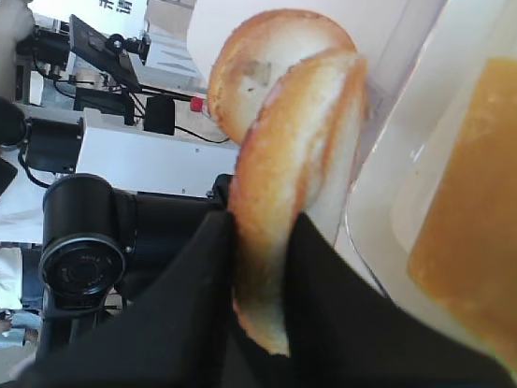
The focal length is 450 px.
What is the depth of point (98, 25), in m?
2.832
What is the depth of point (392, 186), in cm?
25.9
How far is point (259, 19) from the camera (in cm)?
25.4
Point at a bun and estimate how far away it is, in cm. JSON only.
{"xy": [280, 37], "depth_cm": 25.7}
